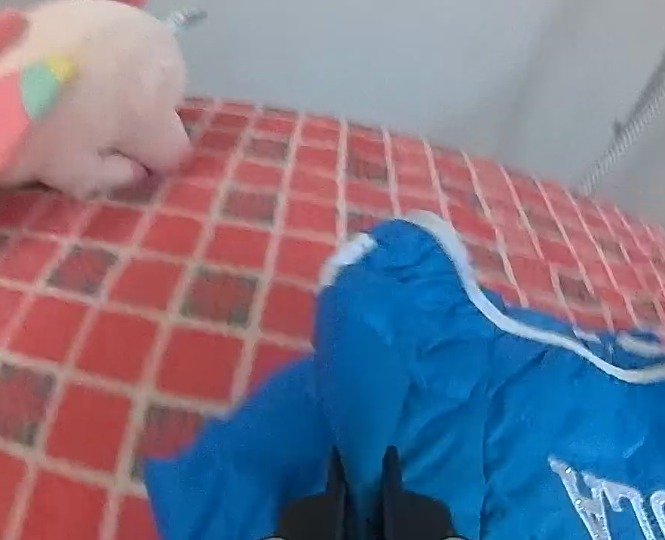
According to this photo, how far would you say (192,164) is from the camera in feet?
1.253

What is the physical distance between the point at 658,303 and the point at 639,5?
66.7cm

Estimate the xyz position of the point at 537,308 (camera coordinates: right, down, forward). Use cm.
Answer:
(15.9, 2.6, 33.5)

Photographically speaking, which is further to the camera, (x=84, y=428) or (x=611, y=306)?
(x=611, y=306)

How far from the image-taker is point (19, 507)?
15.5 cm

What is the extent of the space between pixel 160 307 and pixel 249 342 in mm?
58

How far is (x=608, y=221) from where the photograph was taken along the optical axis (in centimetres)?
50.8

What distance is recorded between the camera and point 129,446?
19.3cm

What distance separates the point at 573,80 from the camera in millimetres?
788

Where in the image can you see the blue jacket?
(623, 450)

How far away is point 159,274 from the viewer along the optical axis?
279 millimetres

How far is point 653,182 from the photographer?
894 mm

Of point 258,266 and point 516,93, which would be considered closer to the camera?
point 258,266

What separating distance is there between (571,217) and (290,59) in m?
0.597

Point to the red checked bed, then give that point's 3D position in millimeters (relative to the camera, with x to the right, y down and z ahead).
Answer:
[20, 367], at (-171, 45, 207)

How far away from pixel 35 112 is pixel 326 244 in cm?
22.1

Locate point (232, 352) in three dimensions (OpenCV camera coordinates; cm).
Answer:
(-5.5, 4.4, 24.7)

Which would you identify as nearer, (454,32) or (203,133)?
(203,133)

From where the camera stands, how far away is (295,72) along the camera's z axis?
33.10 inches
